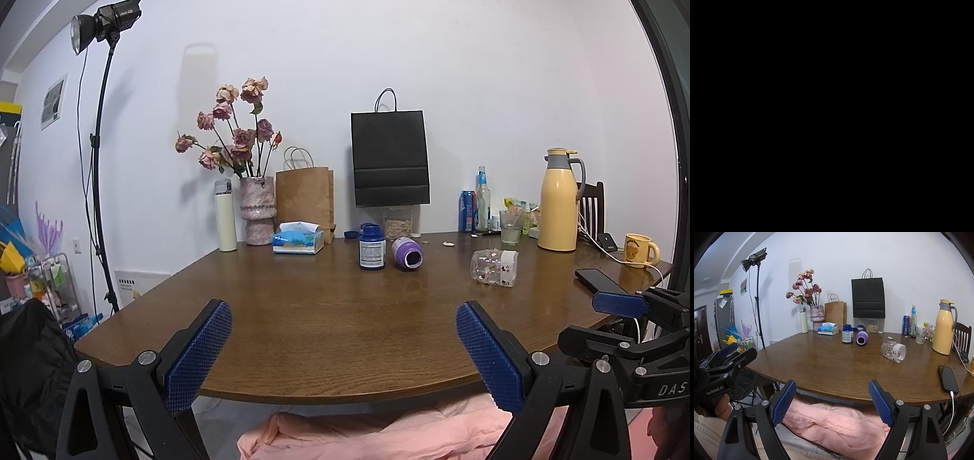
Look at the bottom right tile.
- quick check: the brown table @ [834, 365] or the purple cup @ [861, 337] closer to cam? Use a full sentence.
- Weighing the brown table @ [834, 365] against the purple cup @ [861, 337] for camera distance, the nearer is the brown table.
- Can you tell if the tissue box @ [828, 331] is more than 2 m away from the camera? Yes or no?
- No.
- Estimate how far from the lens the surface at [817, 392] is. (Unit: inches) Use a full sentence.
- The z-distance from the camera to the surface at [817, 392] is 10.0 in.
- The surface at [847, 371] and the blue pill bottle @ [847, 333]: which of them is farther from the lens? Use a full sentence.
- From the camera's viewpoint, the farther of the surface at [847, 371] and the blue pill bottle @ [847, 333] is the blue pill bottle @ [847, 333].
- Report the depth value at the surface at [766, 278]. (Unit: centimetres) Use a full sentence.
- The camera is separated from the surface at [766, 278] by 108.0 cm.
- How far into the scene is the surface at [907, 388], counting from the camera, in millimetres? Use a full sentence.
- The camera is separated from the surface at [907, 388] by 218 mm.
